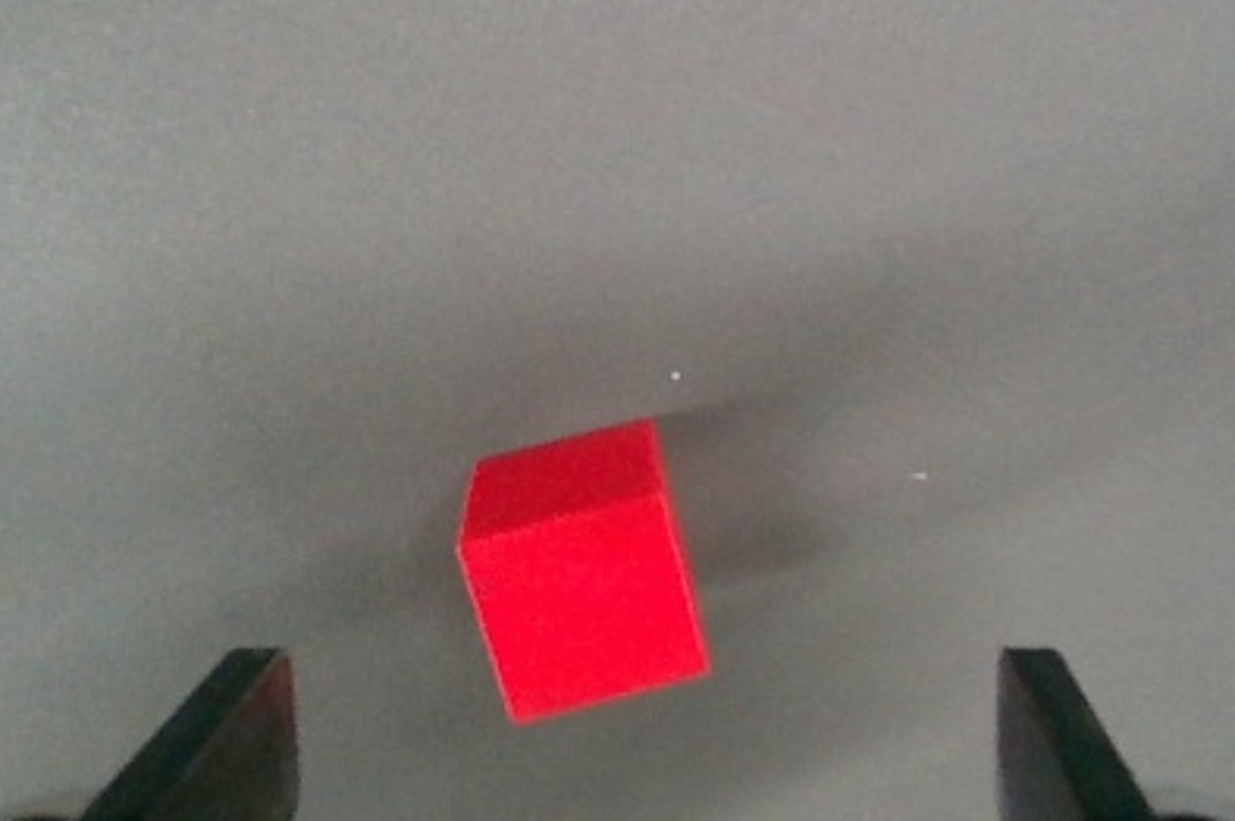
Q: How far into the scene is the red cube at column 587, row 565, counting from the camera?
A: 20.0 cm or so.
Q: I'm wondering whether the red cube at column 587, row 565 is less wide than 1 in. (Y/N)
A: N
